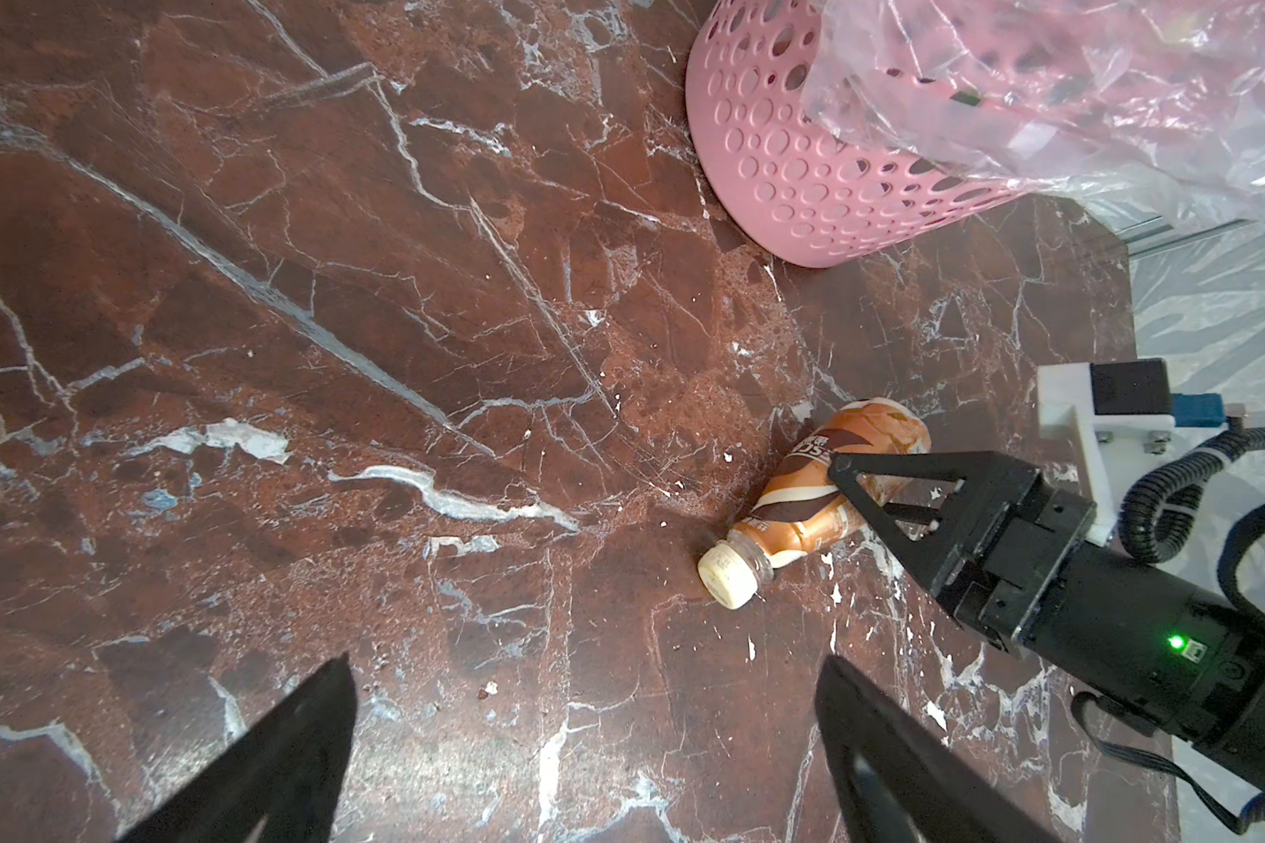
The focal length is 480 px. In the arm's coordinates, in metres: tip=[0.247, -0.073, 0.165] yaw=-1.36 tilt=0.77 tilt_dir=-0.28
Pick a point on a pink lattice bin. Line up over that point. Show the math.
Pink lattice bin: at (791, 174)
Spot straight below the gripper: (446, 586)
Error right in the image ≈ 0.176 m
Error up in the image ≈ 0.216 m
Image right, in the arm's axes = (cos(yaw), sin(yaw)) = (cos(-1.36), sin(-1.36)) = (0.209, -0.978)
Image up, in the arm's axes = (-sin(yaw), cos(yaw)) = (0.978, 0.209)
Move = error right * image right + error up * image up = 0.176 * (0.209, -0.978) + 0.216 * (0.978, 0.209) = (0.248, -0.127) m
New position = tip + move = (0.247, -0.073) + (0.248, -0.127) = (0.495, -0.200) m
Distance to move = sqrt(0.248^2 + (-0.127)^2) = 0.279 m
Lined up before moving (within 0.02 m)? 0.279 >= 0.02, so no
